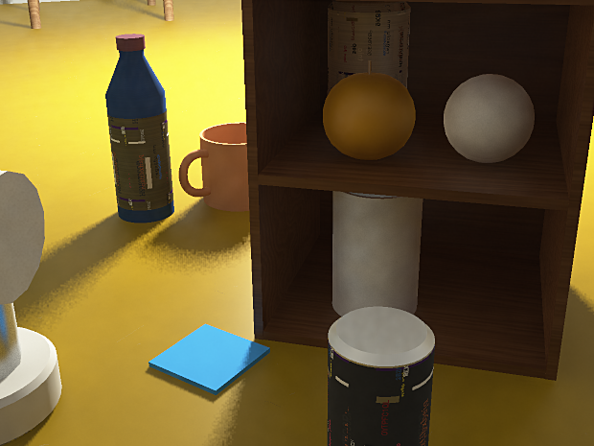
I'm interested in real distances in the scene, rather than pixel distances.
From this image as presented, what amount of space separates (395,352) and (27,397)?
0.273 meters

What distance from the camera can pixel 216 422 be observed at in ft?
1.710

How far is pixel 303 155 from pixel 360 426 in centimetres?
27.7

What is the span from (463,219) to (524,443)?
0.284 metres

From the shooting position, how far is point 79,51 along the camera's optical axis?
179.8 centimetres

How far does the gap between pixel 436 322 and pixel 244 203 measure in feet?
1.035

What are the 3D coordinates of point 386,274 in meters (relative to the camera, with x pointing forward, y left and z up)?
(0.602, -0.071, -0.041)

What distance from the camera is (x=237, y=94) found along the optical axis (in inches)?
54.44

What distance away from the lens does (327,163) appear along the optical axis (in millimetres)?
582

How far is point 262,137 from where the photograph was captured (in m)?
0.561

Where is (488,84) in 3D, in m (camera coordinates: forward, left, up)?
(0.545, -0.138, 0.100)

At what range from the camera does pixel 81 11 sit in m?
2.455

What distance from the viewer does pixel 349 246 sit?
1.976ft

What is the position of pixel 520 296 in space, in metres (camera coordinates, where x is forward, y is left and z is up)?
(0.662, -0.196, -0.064)

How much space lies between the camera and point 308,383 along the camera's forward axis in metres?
0.562

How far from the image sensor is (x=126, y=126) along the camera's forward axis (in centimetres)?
79.6

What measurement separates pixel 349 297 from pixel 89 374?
213 mm
